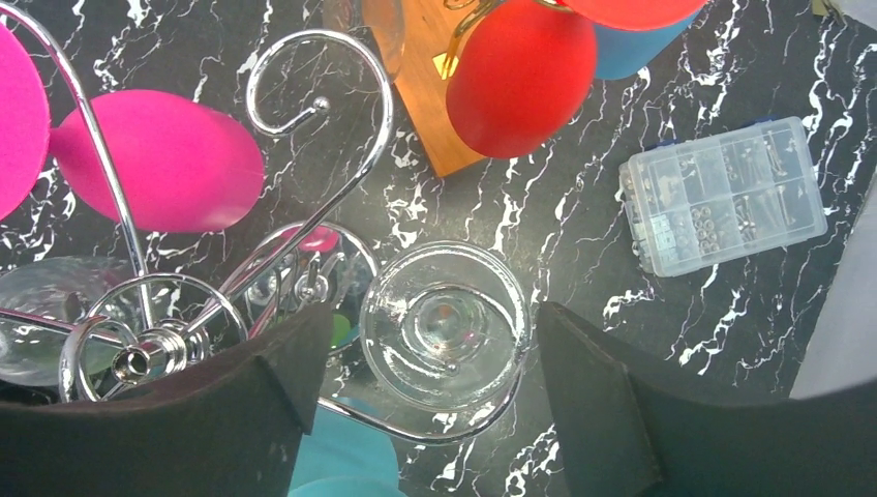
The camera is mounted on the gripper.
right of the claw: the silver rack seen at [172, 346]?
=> no
